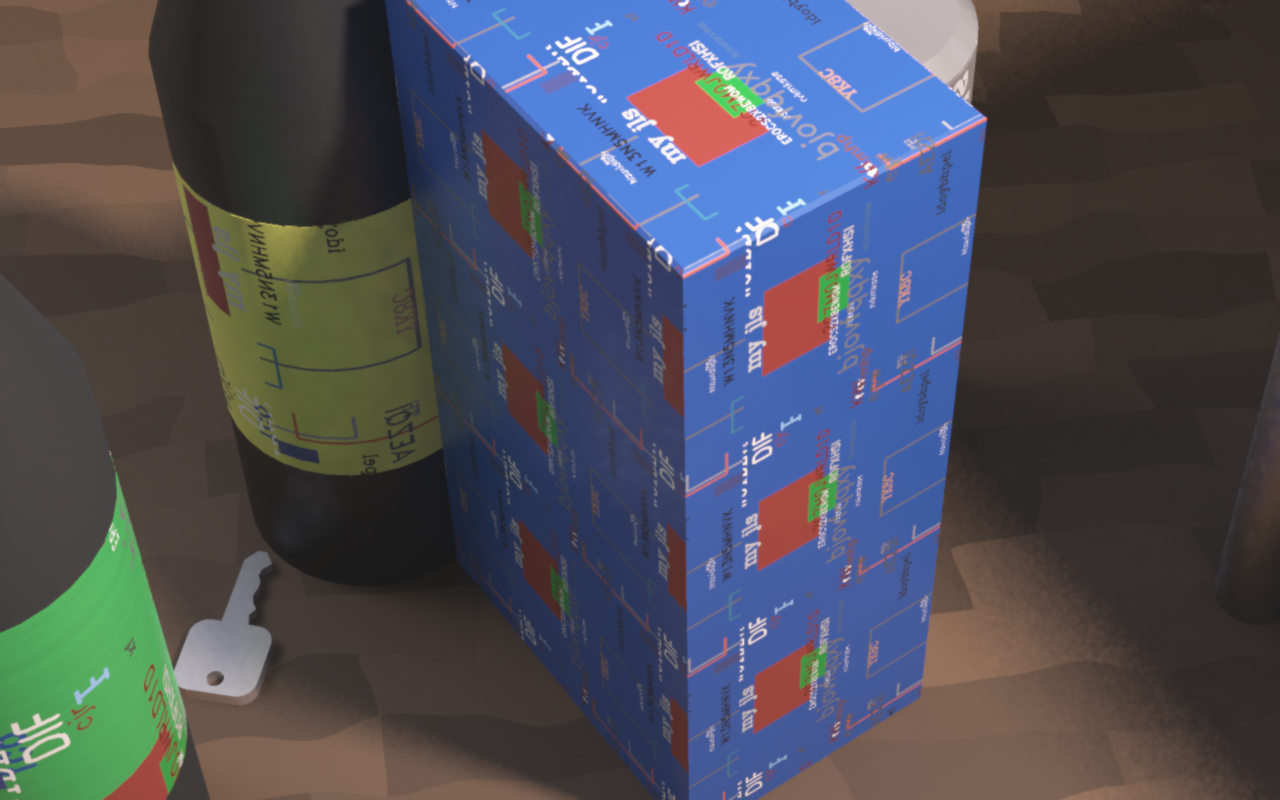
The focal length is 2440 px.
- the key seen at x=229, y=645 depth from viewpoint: 54.1 centimeters.
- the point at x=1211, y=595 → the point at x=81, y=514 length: 26.4 centimeters.
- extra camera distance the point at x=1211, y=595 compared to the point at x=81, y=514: 14.0 centimeters.
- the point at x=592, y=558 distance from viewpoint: 47.8 centimeters.
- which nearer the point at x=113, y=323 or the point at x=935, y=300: The point at x=935, y=300.
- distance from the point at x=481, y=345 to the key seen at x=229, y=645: 11.0 centimeters.
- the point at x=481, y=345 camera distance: 47.6 centimeters.
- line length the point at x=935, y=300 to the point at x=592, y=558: 9.2 centimeters.
